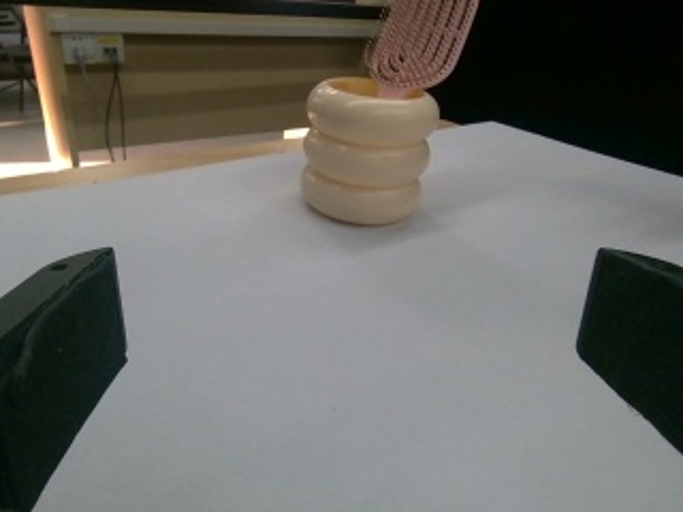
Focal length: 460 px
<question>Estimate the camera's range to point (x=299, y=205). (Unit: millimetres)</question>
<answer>402 millimetres or so.</answer>
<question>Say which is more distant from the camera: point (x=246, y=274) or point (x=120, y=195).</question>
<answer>I think point (x=120, y=195).</answer>
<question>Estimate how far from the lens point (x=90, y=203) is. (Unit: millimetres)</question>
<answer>358 millimetres, roughly.</answer>
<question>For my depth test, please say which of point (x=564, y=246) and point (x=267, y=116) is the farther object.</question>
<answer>Probably point (x=267, y=116).</answer>
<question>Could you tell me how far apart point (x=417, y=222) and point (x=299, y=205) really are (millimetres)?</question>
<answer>Just about 101 millimetres.</answer>
